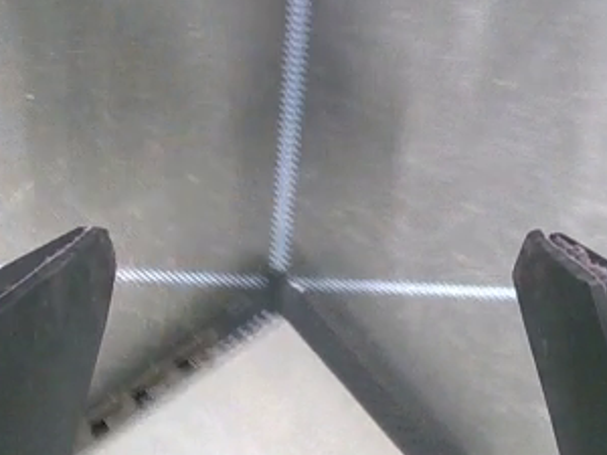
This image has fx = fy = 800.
Can you tell how far the spot at <330, 314> is from the camera? Answer in a sentence.
The depth is 21.7 centimeters.
Find the depth of the spot at <104, 358>. Tell me briefly.
About 21.9 centimeters from the camera.
the depth at the spot at <320, 286>? Tell me briefly.
Depth: 21.4 centimeters.
How long would a straight line from the spot at <425, 199> to the spot at <320, 286> be? Tell me briefly.
Roughly 3.6 centimeters in a straight line.
Give me the range from the camera to the spot at <563, 427>. Tell me briefly.
Roughly 13.0 centimeters from the viewpoint.
Estimate depth: the spot at <425, 199>. Tell me briefly.
20.6 centimeters from the camera.
Depth reading at the spot at <29, 110>? Answer in a sentence.
That's 19.3 centimeters.
